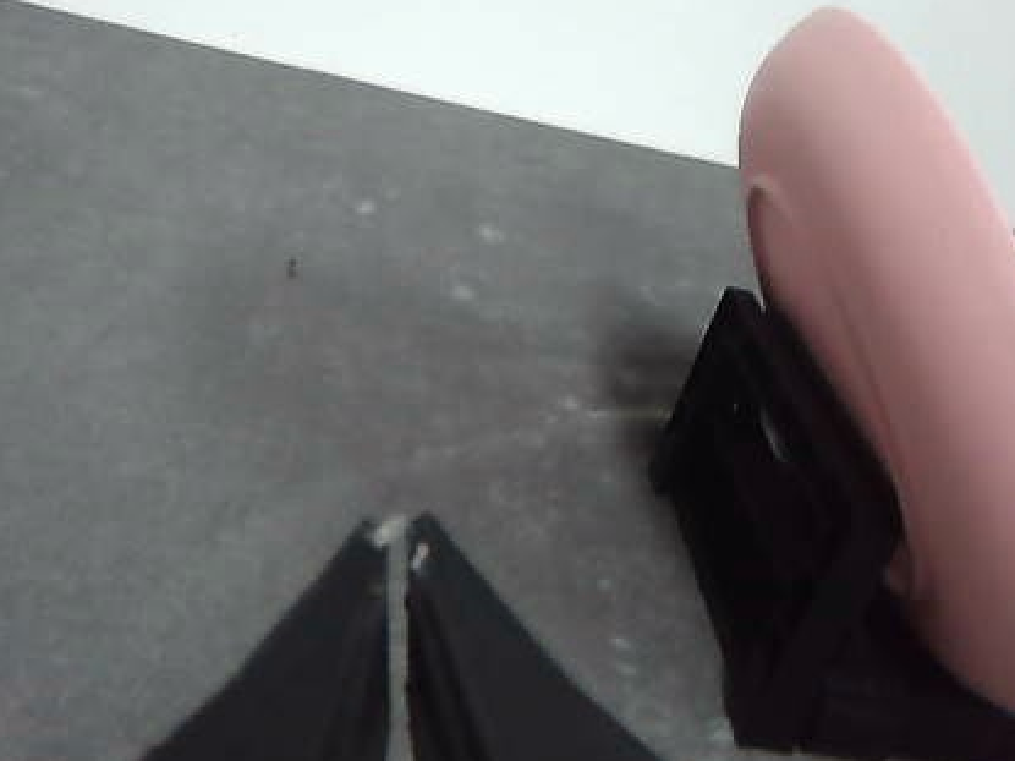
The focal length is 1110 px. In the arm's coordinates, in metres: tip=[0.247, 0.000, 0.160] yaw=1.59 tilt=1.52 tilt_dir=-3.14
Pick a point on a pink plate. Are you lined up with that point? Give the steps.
Pink plate: pixel (889, 260)
Spot straight below the gripper: below the image
Gap right in the image ~ 0.108 m
Gap up in the image ~ 0.128 m
Image right, in the arm's axes = (cos(yaw), sin(yaw)) = (cos(1.59), sin(1.59)) = (-0.019, 1.000)
Image up, in the arm's axes = (-sin(yaw), cos(yaw)) = (-1.000, -0.019)
Move = gap right * image right + gap up * image up = 0.108 * (-0.019, 1.000) + 0.128 * (-1.000, -0.019) = (-0.130, 0.106) m
New position = tip + move = (0.247, 0.000) + (-0.130, 0.106) = (0.117, 0.106) m
Length of the move = sqrt((-0.130)**2 + 0.106**2) = 0.168 m
Lined up (within 0.02 m)? 0.168 >= 0.02, so no
